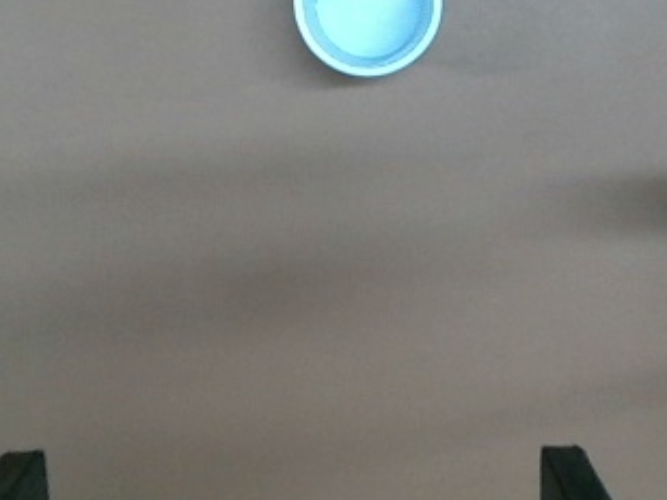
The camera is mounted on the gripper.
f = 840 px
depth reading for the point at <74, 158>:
632 mm
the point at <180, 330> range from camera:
661 mm
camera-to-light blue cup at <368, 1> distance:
582 mm
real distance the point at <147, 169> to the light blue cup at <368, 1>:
207 mm
